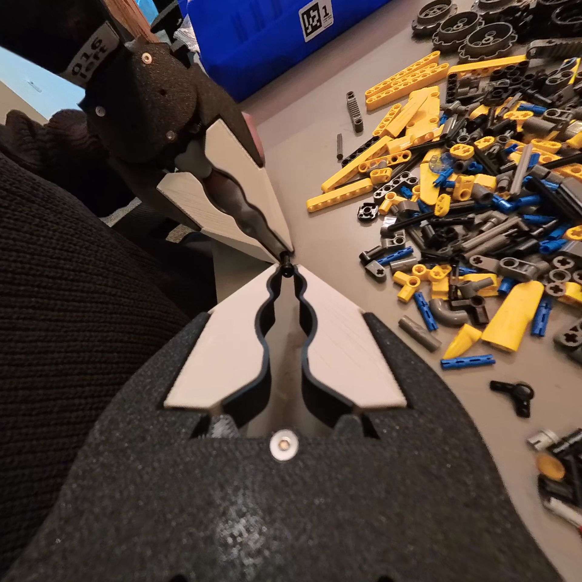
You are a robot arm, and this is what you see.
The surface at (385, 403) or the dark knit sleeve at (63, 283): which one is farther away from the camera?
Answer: dark knit sleeve at (63, 283)
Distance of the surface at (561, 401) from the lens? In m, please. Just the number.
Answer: 0.112
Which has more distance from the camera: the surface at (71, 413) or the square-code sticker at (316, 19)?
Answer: square-code sticker at (316, 19)
